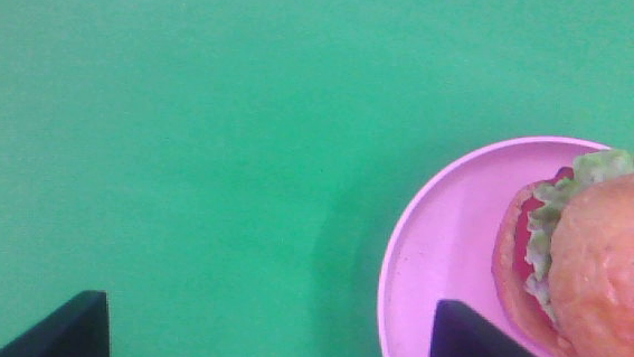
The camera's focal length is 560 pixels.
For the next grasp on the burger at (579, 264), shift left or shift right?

Right.

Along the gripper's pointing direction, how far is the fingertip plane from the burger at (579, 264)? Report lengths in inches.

4.3 inches.

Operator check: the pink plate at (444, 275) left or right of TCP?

Right.

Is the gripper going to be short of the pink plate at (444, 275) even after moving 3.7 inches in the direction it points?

Yes.

